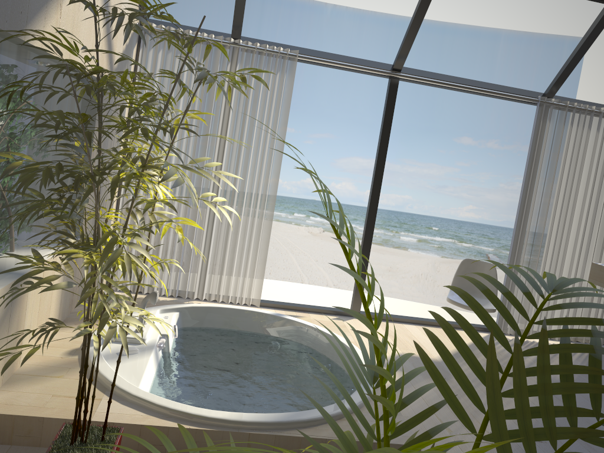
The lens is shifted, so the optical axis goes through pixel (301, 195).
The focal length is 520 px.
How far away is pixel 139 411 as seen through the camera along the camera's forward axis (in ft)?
7.23

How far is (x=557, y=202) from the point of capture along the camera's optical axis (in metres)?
4.49

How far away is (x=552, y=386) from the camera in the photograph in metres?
0.72

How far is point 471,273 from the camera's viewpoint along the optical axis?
429 centimetres

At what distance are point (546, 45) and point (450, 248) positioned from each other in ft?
19.9

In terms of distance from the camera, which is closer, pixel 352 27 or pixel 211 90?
pixel 211 90

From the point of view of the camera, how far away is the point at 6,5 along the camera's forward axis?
69.8 inches

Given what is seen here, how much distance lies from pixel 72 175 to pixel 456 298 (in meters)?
3.30

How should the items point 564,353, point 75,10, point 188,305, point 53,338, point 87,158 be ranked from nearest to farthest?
point 564,353 < point 75,10 < point 53,338 < point 87,158 < point 188,305

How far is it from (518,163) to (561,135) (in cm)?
1051

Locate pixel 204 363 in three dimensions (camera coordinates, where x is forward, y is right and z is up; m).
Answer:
(3.03, -0.57, -0.98)

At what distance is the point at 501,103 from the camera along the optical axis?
1428 centimetres

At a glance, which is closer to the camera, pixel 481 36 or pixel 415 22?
pixel 415 22

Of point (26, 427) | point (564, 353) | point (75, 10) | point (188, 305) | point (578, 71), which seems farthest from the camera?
point (578, 71)

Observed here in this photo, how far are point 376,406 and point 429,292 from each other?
14.6 m

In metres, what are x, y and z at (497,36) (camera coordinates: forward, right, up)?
(14.21, 5.32, 4.33)

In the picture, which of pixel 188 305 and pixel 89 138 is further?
pixel 188 305

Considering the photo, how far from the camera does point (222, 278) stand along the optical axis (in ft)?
13.7

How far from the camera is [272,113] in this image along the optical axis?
4.14 meters

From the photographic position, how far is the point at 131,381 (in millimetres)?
2449

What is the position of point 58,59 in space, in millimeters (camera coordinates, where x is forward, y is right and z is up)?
(1596, -744, 415)

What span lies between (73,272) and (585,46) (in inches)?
162

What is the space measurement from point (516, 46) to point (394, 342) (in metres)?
15.1
